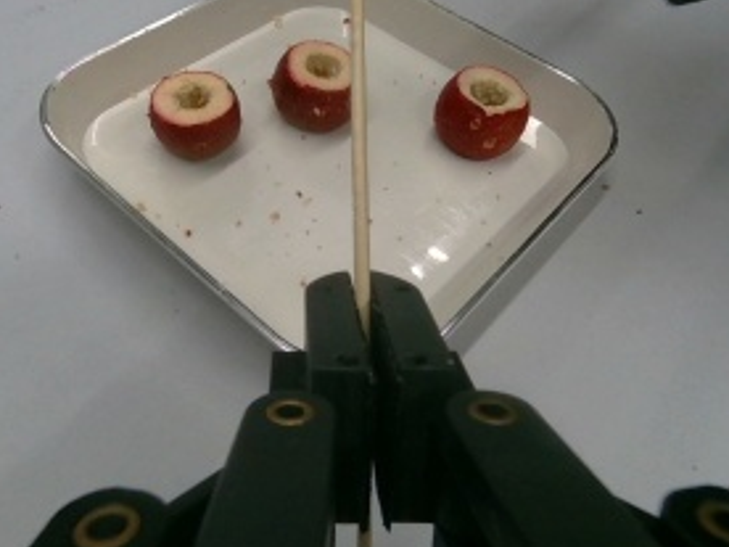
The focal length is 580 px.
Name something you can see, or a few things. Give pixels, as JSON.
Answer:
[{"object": "skewer", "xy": [355, 157]}]

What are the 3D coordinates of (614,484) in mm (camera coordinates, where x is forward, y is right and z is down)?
(150, 62, 53)

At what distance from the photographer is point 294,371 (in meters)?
0.081

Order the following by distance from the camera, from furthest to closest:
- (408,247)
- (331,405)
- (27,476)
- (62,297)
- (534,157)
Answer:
(534,157) → (408,247) → (62,297) → (27,476) → (331,405)

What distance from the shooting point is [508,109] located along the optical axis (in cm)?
19.4

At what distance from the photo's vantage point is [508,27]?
26.5 cm

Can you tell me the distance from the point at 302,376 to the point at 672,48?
0.866 feet

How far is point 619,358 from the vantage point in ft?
0.565

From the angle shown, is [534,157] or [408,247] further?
[534,157]

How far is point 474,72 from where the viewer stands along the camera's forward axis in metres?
0.202

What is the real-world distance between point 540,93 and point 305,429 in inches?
7.56

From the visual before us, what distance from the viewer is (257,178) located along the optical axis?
7.36 inches

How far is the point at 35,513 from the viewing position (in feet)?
0.402

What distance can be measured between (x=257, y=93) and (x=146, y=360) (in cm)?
11.1

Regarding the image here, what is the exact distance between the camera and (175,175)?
7.21 inches

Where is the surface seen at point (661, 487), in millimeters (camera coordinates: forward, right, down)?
(152, 74, 54)

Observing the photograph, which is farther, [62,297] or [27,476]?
[62,297]

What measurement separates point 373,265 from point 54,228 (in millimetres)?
99
